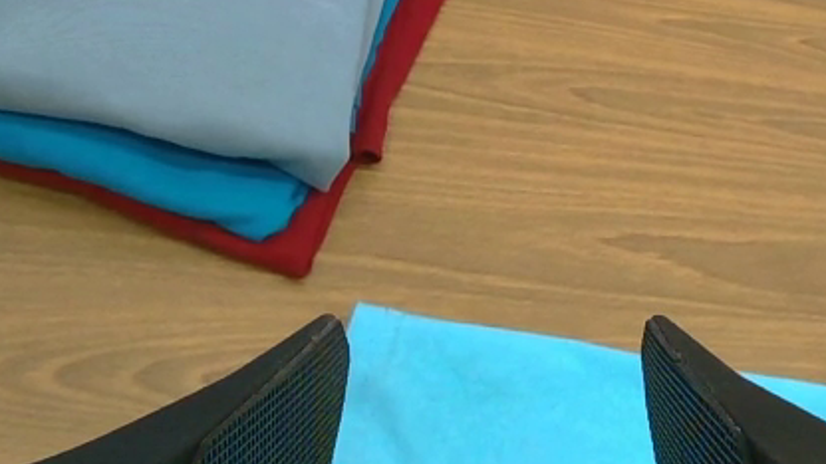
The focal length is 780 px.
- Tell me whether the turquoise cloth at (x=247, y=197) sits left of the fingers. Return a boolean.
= True
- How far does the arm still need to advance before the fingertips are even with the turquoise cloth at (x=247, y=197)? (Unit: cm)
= 12.7
